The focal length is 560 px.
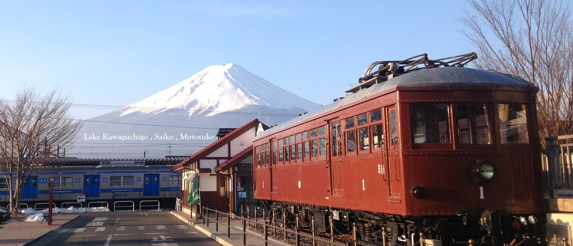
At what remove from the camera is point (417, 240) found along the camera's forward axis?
8.71 meters

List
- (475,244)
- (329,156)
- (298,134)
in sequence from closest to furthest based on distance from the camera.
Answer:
(475,244), (329,156), (298,134)

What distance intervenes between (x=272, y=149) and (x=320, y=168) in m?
4.74

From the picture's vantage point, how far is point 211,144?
27.3 metres

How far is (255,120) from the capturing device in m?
27.5

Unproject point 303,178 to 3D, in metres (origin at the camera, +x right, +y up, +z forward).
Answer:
(0.42, -1.35, 13.48)

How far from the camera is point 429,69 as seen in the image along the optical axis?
919cm

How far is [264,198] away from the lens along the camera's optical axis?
1819cm

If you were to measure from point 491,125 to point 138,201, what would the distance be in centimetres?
3585

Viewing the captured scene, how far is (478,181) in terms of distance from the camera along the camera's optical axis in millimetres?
8430

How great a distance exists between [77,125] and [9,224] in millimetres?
12104

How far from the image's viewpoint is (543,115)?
13.5 m

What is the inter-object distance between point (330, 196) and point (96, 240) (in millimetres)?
7982

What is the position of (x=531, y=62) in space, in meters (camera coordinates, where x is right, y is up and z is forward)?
(6.14, 1.52, 13.96)

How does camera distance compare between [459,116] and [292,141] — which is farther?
[292,141]

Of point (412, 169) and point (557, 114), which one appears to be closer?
point (412, 169)

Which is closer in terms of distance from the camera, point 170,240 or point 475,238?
point 475,238

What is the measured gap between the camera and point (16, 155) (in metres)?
31.0

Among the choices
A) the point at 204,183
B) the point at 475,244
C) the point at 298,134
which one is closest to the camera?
the point at 475,244

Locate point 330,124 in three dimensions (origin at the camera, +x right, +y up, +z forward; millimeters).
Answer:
(902, -23, 11492)

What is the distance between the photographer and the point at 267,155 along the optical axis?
17.4 meters

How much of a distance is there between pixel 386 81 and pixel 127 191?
3353cm

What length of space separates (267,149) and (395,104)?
8992 mm
